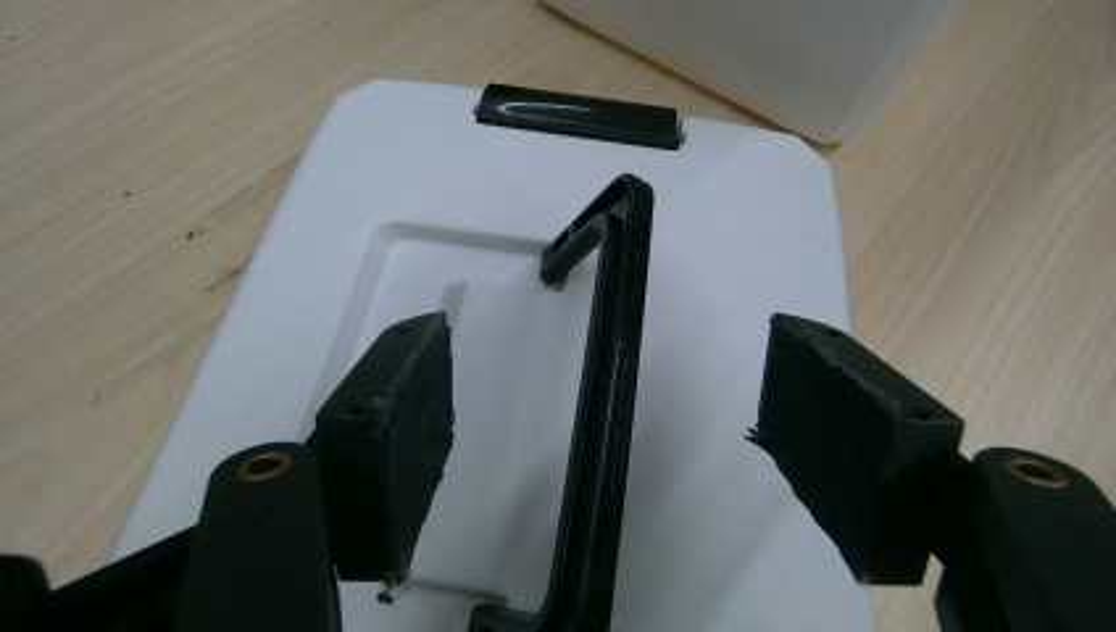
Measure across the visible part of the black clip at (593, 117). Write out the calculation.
True span ≈ 6.8 cm
Endpoints: (481, 102), (679, 130)
Apparent span = √((679 − 481)² + (130 − 102)²) = 200 px
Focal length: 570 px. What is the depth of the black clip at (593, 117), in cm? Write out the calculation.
Depth = focal length × true span / apparent span = 570 × 6.8 / 200 = 19.4 cm
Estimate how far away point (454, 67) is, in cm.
24.2
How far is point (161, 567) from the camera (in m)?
0.063
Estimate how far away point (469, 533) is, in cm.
14.0
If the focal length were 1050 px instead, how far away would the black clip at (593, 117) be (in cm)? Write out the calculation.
Depth = focal length × true span / apparent span = 1050 × 6.8 / 200 = 35.7 cm
